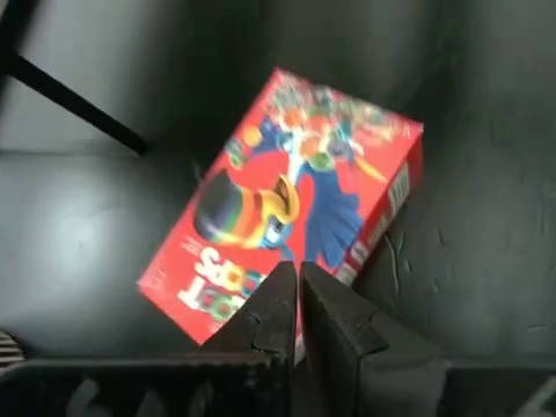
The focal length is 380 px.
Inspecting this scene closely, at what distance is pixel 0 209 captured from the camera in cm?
28.0

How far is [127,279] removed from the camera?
219 millimetres

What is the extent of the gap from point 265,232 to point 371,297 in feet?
0.192

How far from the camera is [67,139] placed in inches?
10.81

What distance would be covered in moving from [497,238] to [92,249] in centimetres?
22.5

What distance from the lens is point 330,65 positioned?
8.38 inches

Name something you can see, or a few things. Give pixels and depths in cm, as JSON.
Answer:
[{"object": "red box", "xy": [283, 202], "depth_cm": 15.3}]

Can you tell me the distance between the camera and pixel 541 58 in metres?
0.175

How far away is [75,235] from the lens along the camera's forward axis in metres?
0.244

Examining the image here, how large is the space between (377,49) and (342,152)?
0.089 metres

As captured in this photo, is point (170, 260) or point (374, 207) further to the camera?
point (170, 260)

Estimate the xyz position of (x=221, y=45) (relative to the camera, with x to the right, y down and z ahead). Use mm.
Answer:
(-37, -107, 246)

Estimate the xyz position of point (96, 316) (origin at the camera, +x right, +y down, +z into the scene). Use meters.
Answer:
(-0.109, 0.065, 0.219)

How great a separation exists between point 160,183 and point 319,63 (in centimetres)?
11.9

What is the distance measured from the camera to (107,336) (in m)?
0.213

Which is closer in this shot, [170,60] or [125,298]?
[125,298]

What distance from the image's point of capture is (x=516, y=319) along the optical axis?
0.150 meters

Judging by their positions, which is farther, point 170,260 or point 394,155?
point 170,260
